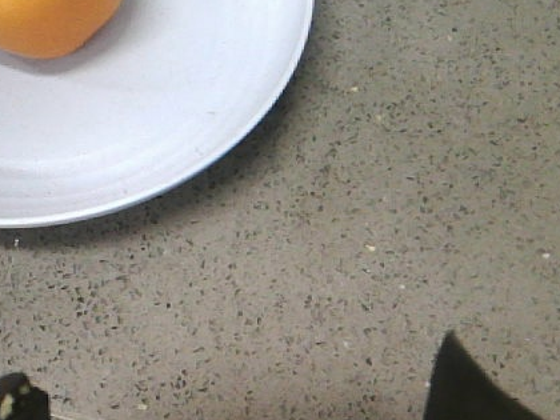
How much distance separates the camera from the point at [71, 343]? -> 22.5 cm
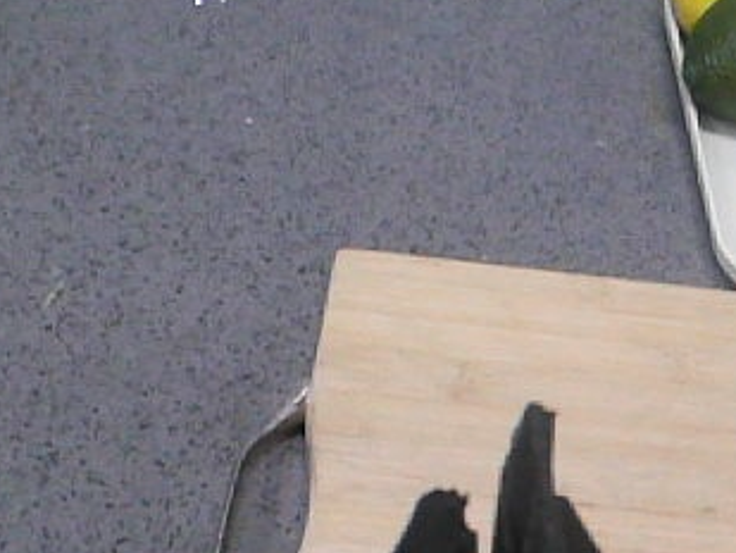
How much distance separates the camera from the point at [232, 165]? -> 47.7 cm
